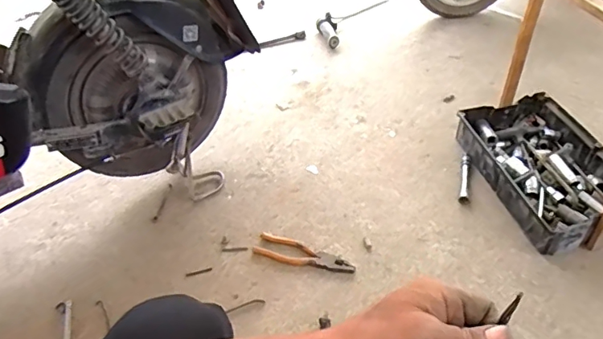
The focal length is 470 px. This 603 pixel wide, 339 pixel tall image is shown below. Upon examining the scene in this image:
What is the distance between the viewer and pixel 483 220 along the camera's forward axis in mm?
877

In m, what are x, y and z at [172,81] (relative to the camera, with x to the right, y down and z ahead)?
(-0.220, -0.150, 0.799)

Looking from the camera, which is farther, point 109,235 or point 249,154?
point 249,154

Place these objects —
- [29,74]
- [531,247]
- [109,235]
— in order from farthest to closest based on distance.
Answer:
1. [109,235]
2. [531,247]
3. [29,74]

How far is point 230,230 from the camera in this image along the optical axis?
0.887 meters

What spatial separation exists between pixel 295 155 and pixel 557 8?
798 millimetres

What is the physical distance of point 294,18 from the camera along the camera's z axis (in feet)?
4.580

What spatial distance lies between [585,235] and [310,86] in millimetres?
693

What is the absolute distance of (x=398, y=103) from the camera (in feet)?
3.706

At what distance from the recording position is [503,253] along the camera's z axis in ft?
2.717

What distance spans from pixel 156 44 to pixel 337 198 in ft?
1.433

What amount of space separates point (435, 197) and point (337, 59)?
1.739ft

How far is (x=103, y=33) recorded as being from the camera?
667mm

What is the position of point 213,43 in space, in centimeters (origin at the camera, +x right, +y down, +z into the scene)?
(-15.4, -22.0, 81.9)

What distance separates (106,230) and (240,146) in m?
0.327

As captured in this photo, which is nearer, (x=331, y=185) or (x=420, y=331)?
(x=420, y=331)

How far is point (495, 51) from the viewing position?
1233mm

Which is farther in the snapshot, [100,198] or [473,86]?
[473,86]

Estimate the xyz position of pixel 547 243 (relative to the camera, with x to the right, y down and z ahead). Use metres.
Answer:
(0.411, 0.123, 0.782)

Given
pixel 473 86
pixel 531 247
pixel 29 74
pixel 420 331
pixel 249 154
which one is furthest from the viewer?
pixel 473 86

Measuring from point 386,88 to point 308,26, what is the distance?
1.142 feet

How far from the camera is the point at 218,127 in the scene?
108.2 centimetres

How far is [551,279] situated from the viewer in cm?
78.3
